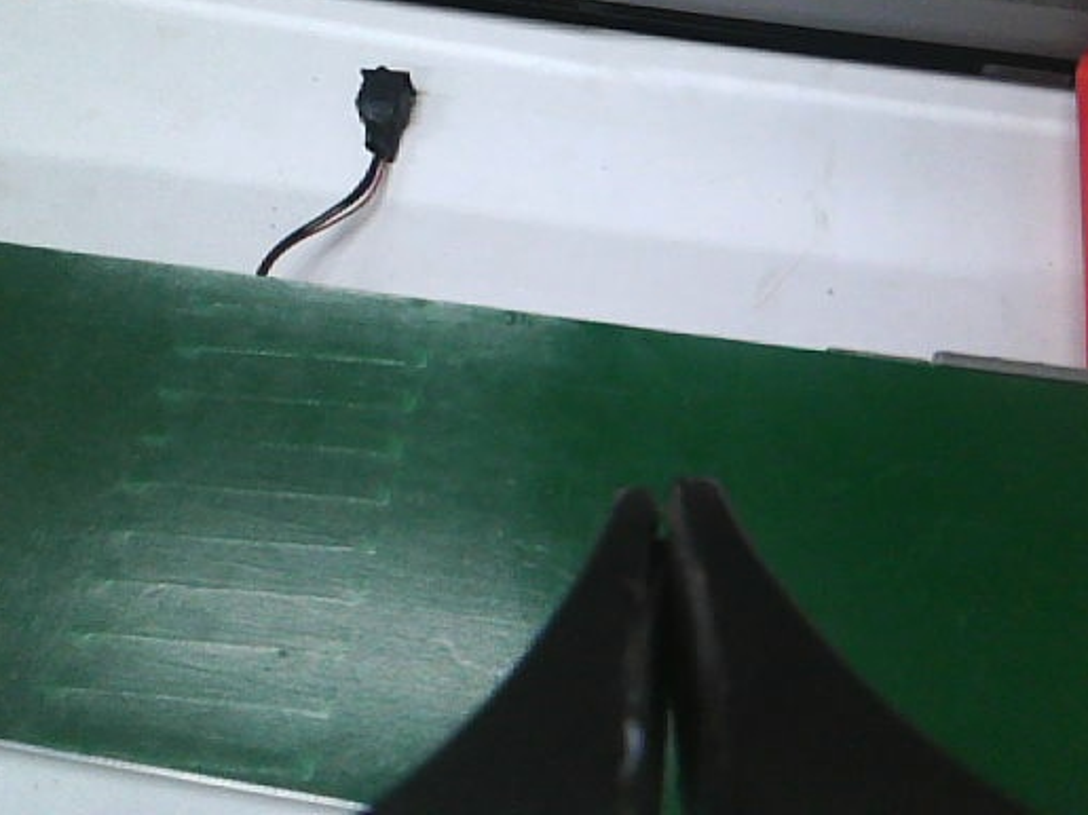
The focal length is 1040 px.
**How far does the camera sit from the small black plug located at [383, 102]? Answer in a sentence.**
Its depth is about 43.7 cm.

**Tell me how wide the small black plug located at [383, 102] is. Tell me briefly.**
Somewhere near 2.0 cm.

